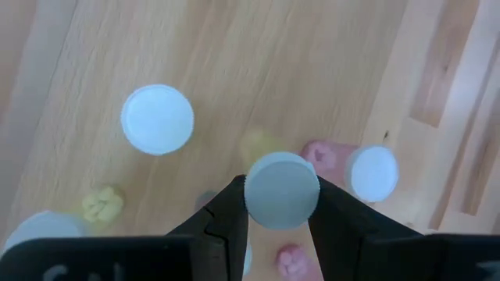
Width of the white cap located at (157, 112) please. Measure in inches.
1.0

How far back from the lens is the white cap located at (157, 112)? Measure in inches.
3.7

